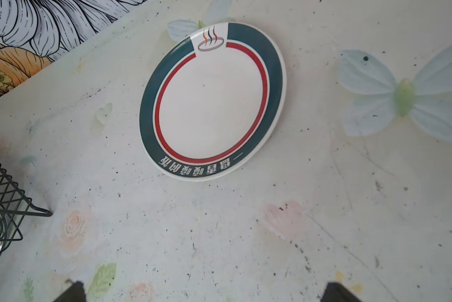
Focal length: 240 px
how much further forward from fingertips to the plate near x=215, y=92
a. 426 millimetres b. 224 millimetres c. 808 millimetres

b. 224 millimetres

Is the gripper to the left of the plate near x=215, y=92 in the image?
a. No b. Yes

b. Yes

